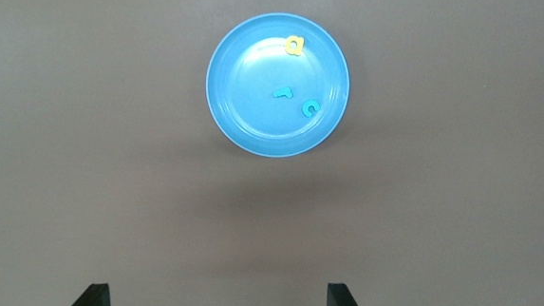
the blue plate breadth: 7.8 inches
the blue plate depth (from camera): 21.1 inches
